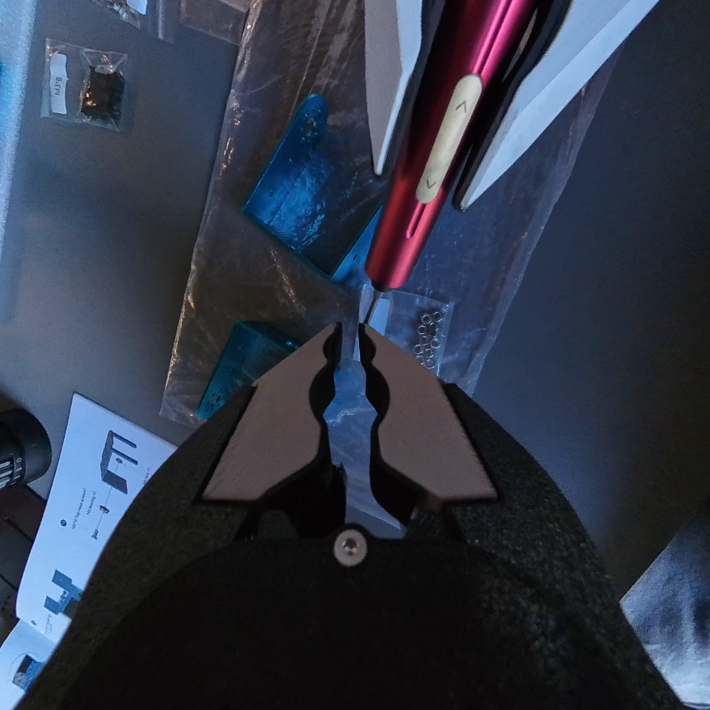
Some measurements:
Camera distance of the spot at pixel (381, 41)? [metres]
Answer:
That's 0.07 m.
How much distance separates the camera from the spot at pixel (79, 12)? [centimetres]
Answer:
The spot at pixel (79, 12) sits about 17 cm away.
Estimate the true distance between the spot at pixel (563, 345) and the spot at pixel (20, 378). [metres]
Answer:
Around 0.35 m.
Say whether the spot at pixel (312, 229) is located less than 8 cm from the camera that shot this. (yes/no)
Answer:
No
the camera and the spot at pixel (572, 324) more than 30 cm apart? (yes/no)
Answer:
No
